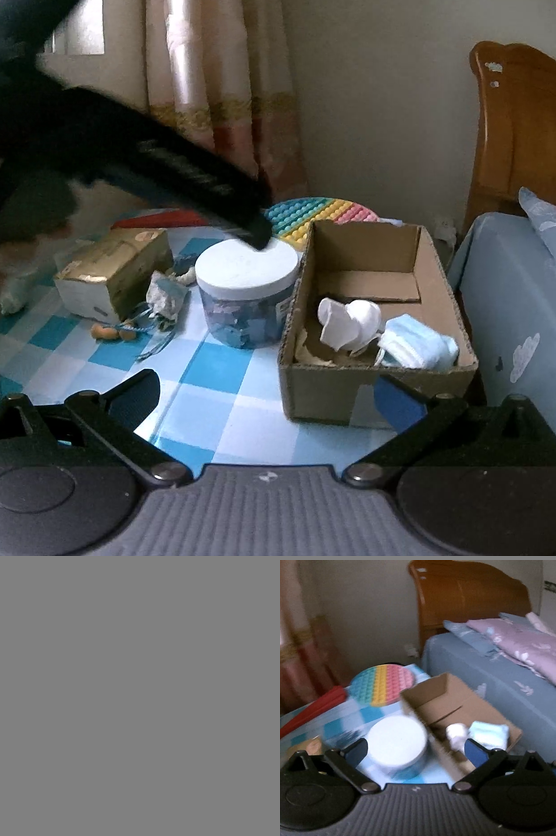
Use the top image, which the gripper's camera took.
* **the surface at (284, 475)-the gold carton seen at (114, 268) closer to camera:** The surface at (284, 475)
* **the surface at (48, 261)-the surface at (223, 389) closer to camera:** The surface at (223, 389)
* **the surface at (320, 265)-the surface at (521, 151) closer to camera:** The surface at (320, 265)
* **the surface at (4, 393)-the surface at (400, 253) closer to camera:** The surface at (4, 393)
